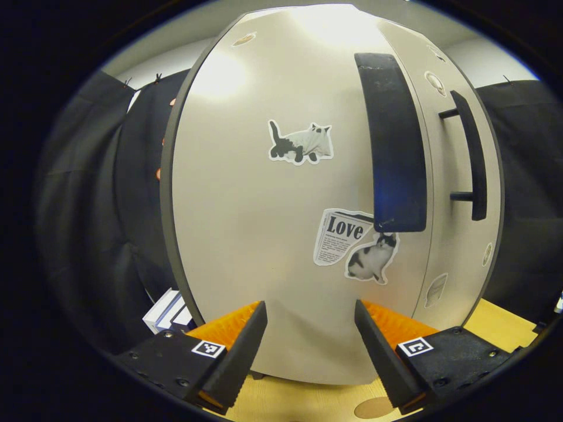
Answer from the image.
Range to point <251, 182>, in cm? It's about 13.9cm away.
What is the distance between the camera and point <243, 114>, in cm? 13.4cm.
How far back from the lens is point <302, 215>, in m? Close to 0.140m.
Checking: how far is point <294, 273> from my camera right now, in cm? Roughly 14.6cm.
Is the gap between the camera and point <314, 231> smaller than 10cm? no
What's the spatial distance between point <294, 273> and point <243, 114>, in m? approx 0.154m
